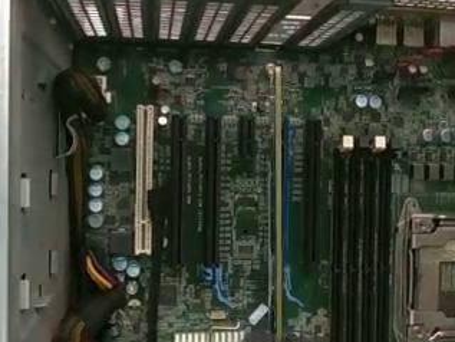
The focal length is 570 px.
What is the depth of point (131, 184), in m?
0.335
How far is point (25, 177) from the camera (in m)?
0.215
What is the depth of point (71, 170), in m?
0.317
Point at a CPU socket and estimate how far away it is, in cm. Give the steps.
Location: (447, 252)
Opposite edges: (447, 212), (449, 340)
Span in the image = sqrt((449 - 447)^2 + (340 - 212)^2) = 128 px
True span ≈ 8.3 cm
Distance = focal length * true span / span in the image = 570 * 8.3 / 128 = 37.0 cm
